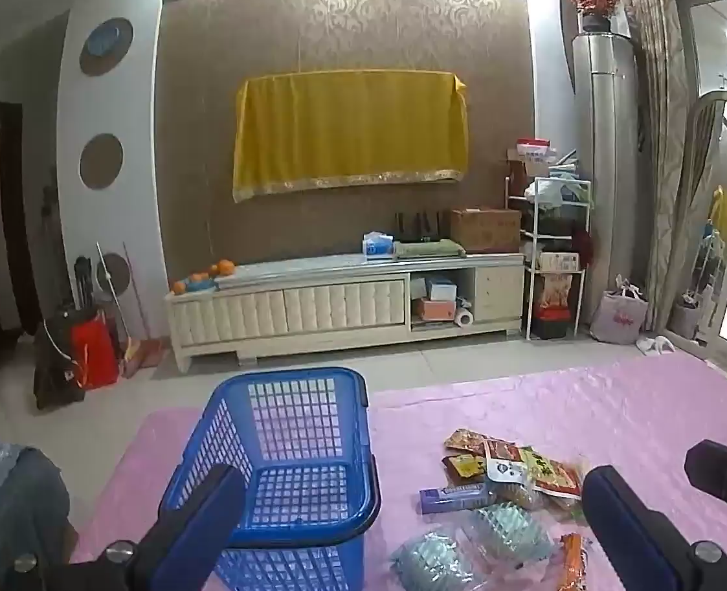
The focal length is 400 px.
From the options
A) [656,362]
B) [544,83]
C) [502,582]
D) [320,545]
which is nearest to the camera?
[320,545]

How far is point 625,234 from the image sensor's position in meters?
1.679

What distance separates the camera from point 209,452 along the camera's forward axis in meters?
0.361

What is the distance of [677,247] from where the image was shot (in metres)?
1.631

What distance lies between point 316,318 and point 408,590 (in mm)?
1475

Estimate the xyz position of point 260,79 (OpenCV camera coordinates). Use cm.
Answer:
(-51.0, -103.4, 164.7)

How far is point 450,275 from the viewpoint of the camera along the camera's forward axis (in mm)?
1830

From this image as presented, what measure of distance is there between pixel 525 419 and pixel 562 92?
2034 mm

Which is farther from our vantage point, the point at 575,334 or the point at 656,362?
the point at 575,334

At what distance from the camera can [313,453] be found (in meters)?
0.479

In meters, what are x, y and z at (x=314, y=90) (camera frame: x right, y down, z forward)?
(-0.250, -0.970, 1.689)

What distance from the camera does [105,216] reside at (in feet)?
5.754

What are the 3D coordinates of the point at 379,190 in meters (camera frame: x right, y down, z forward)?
(0.069, -0.522, 1.928)

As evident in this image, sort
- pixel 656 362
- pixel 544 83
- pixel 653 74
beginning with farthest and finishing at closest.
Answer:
1. pixel 544 83
2. pixel 653 74
3. pixel 656 362

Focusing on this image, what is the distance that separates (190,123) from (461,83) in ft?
4.367

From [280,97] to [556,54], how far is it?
4.925ft

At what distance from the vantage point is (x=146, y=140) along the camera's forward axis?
1.699m

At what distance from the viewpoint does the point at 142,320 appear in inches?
76.04

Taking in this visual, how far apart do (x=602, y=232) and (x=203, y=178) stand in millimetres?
1988

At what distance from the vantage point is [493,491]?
367 millimetres

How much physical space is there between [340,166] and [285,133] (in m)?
0.314

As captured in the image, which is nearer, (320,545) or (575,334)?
(320,545)

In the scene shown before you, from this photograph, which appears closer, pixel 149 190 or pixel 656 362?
pixel 656 362
